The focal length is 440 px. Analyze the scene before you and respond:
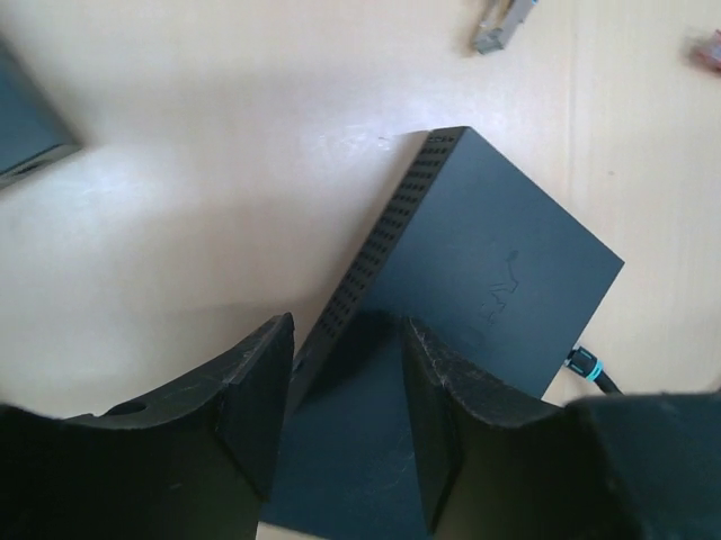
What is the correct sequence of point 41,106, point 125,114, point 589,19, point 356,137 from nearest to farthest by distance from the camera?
1. point 41,106
2. point 125,114
3. point 356,137
4. point 589,19

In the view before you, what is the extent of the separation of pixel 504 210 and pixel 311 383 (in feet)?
0.30

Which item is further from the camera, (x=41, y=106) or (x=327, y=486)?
(x=327, y=486)

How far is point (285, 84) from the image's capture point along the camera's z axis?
0.15 m

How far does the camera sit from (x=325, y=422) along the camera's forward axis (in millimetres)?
156

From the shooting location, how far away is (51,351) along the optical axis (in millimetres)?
144

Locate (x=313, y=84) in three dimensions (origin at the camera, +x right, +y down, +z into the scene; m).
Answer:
(-0.017, -0.066, 0.152)

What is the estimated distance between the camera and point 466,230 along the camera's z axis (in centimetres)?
15.7

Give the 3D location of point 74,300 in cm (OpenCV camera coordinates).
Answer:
(-9.4, 0.8, 14.3)

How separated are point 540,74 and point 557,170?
1.61 inches

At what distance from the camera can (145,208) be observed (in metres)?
0.14

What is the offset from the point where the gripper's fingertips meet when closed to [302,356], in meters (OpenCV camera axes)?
(-0.017, 0.014, 0.018)

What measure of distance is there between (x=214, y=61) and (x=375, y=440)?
0.14 meters

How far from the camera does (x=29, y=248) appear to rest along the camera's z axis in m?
0.14

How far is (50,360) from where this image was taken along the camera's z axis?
0.14m

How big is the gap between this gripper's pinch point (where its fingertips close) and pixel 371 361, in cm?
1.8

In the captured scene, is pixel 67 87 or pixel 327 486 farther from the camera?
pixel 327 486

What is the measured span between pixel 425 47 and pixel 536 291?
10.3cm

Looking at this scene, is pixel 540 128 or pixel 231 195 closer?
pixel 231 195

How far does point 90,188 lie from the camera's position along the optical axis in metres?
0.14

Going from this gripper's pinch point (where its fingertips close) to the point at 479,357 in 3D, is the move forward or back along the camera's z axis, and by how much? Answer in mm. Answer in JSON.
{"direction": "forward", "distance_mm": 23}

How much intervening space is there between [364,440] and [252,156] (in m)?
0.11

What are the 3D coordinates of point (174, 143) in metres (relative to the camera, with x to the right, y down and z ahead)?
(-0.061, -0.043, 0.142)

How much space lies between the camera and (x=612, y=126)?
0.20 metres

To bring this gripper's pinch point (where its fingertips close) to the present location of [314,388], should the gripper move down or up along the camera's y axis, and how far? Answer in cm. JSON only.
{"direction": "down", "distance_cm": 2.2}

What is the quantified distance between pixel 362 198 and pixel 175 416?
116 millimetres

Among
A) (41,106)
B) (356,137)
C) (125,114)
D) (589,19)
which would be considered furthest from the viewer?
(589,19)
